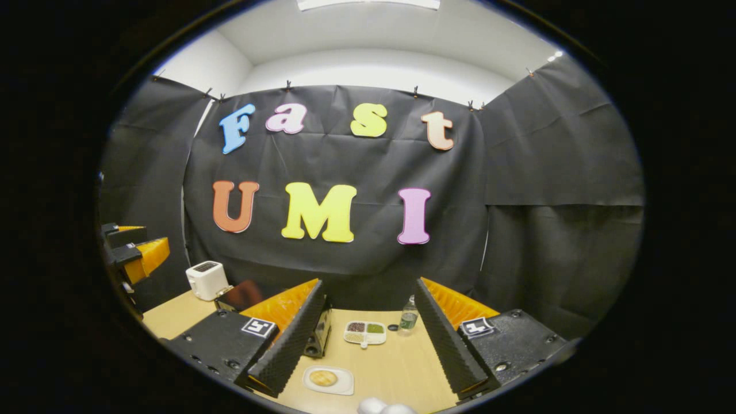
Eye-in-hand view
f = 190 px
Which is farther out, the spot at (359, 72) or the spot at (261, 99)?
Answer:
The spot at (359, 72).
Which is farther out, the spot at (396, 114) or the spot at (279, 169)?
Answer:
The spot at (396, 114).
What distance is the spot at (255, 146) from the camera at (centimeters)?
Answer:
84 centimetres.
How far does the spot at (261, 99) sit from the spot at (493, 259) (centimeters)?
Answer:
178 centimetres.
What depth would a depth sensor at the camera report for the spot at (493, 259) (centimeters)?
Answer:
81 centimetres.
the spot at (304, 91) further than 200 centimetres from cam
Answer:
No.
